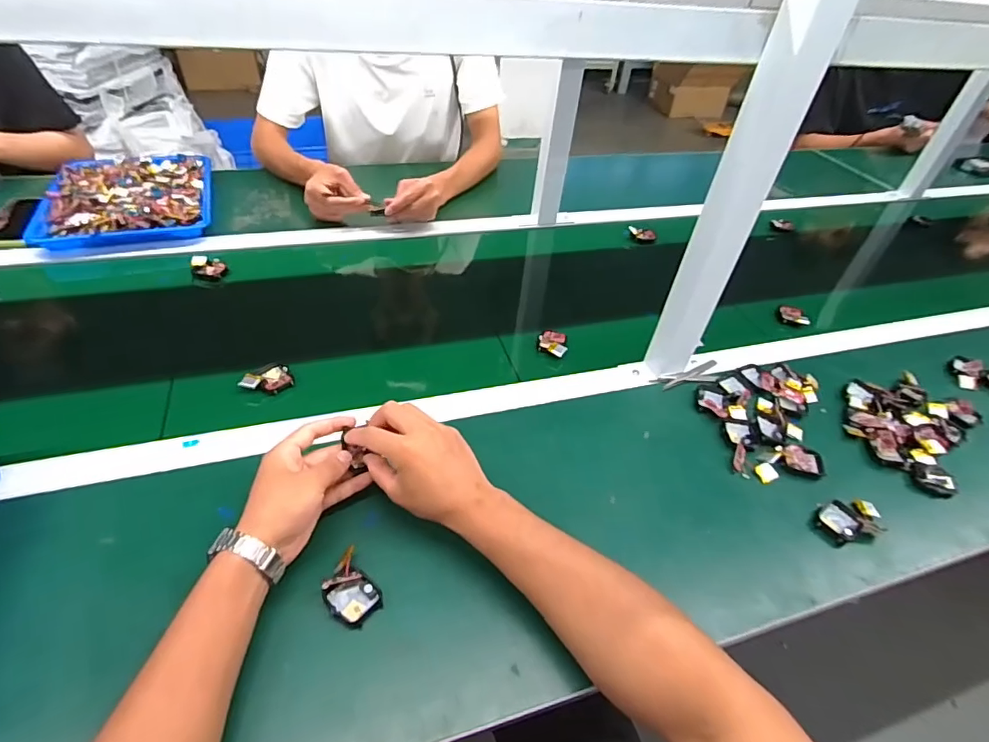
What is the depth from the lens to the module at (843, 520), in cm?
53.7
